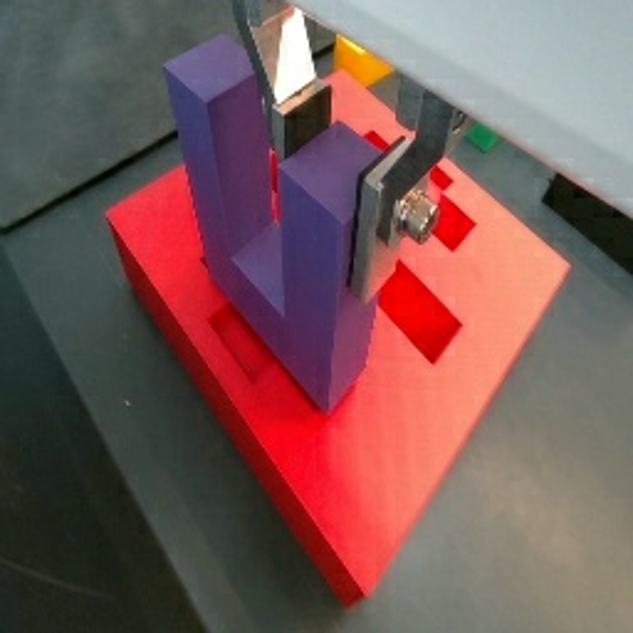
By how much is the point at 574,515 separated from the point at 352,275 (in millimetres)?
224

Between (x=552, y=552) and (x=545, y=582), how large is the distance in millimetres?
16

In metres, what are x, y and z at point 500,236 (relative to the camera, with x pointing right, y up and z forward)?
(0.139, 0.045, 0.280)

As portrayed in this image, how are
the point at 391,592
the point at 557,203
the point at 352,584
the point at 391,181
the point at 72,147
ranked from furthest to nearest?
the point at 557,203
the point at 72,147
the point at 391,592
the point at 352,584
the point at 391,181

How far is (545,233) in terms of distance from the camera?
0.368 metres

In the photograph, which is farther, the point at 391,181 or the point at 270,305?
the point at 270,305

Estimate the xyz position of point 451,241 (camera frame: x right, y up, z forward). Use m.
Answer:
(0.114, 0.047, 0.311)

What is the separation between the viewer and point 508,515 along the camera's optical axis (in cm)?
24.7

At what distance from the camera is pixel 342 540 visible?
7.05 inches

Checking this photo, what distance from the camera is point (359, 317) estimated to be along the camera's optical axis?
0.555 feet

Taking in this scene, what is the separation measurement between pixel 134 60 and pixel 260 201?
0.223 metres

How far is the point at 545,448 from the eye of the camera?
0.270 m

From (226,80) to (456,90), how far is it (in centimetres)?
11.5

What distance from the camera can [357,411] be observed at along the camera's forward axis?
0.684 ft

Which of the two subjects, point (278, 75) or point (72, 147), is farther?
point (72, 147)

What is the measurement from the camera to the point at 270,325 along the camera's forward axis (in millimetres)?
199

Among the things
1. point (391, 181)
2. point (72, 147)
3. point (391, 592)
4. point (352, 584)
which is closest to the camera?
point (391, 181)

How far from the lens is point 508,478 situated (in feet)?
0.845

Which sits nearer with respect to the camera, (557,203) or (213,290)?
(213,290)

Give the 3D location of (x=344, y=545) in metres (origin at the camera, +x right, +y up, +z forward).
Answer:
(0.017, -0.078, 0.178)

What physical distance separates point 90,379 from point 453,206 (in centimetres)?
27.5

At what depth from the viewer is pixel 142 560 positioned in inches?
7.58

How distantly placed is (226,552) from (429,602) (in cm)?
11.8
